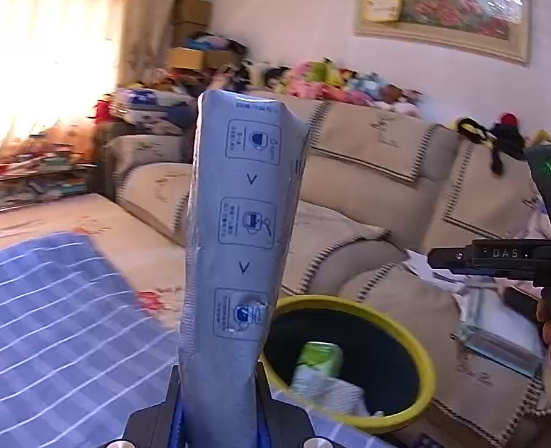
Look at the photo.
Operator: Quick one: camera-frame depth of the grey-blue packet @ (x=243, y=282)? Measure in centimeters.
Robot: Estimated at 9 cm.
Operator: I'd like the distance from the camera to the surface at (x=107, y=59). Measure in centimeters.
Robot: Roughly 244 cm.
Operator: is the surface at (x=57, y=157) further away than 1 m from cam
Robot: yes
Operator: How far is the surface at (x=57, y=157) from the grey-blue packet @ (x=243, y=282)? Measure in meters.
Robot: That's roughly 2.59 m.
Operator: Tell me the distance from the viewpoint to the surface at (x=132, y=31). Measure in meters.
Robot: Its depth is about 2.49 m.
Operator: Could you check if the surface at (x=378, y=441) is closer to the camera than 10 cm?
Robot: no
